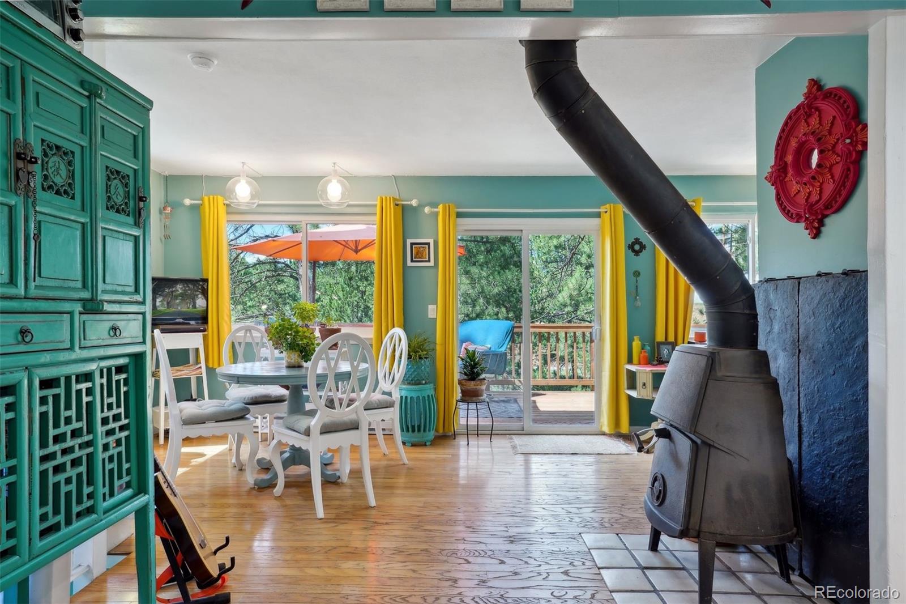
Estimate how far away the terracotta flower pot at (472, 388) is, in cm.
467.2
